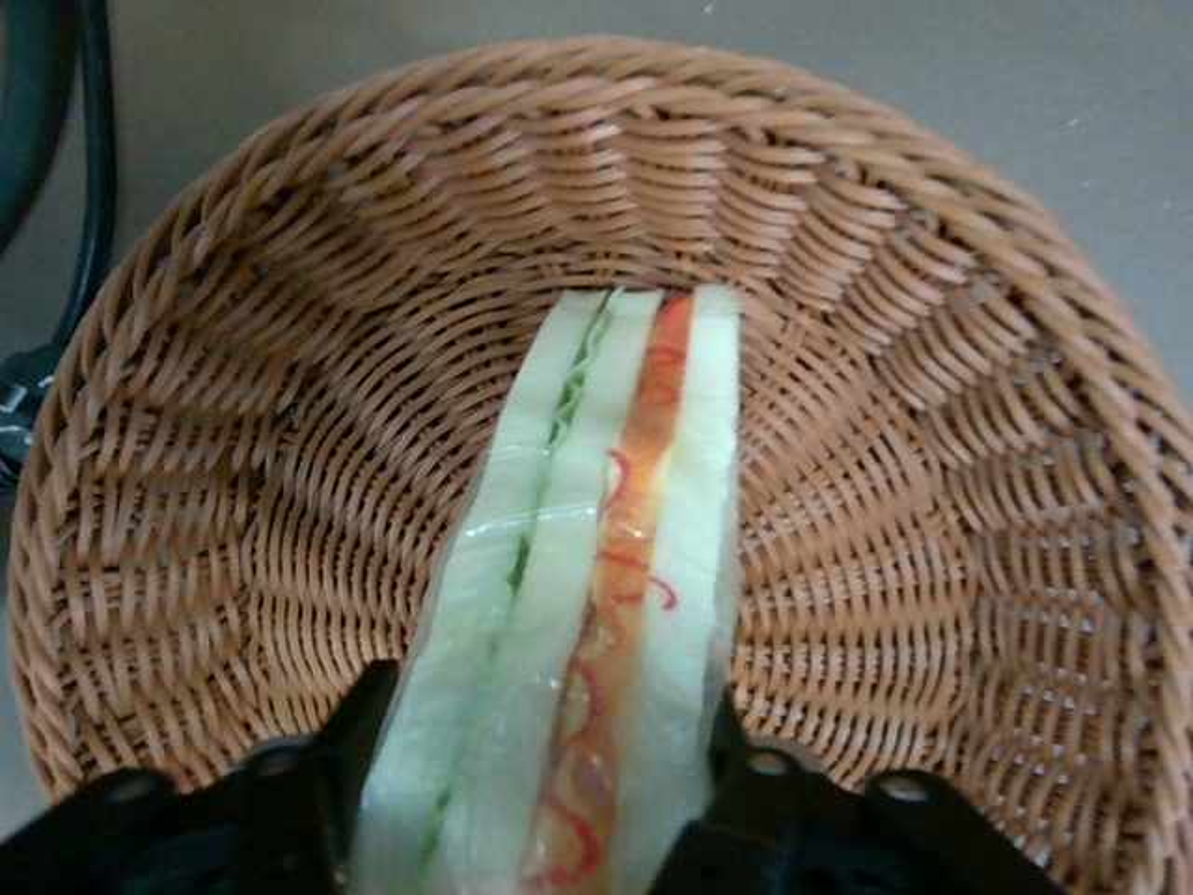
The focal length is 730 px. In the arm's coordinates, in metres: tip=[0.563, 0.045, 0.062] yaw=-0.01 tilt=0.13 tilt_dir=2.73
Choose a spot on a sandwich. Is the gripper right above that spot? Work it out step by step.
Sandwich: pixel (597, 618)
Going straight down, the gripper lands at: (548, 688)
Error right in the picture: about 0.016 m
Error up in the picture: about 0.029 m
Picture right, in the arm's axes = (cos(yaw), sin(yaw)) = (cos(-0.01), sin(-0.01)) = (1.000, -0.010)
Picture up, in the arm's axes = (-sin(yaw), cos(yaw)) = (0.010, 1.000)
Move = error right * picture right + error up * picture up = 0.016 * (1.000, -0.010) + 0.029 * (0.010, 1.000) = (0.016, 0.029) m
Target = tip + move = (0.563, 0.045) + (0.016, 0.029) = (0.579, 0.074) m
Length of the move = sqrt(0.016^2 + 0.029^2) = 0.033 m
Lined up (within 0.02 m)? 0.033 >= 0.02, so no
